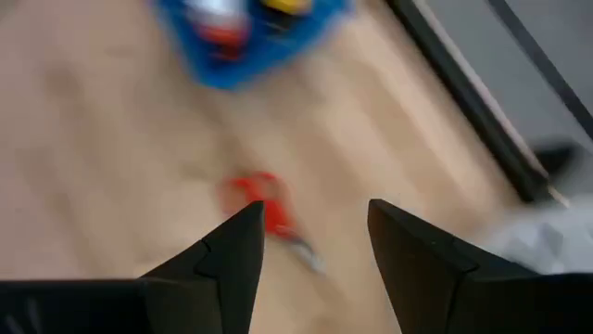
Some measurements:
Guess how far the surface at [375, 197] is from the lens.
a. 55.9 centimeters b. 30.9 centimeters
b.
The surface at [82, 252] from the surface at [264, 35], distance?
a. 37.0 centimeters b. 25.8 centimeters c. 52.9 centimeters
b.
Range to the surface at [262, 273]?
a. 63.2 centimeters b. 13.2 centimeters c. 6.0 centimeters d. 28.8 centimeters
d.
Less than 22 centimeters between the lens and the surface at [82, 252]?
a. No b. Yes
a.
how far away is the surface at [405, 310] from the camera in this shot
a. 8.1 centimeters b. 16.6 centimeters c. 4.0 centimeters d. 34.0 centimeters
a.
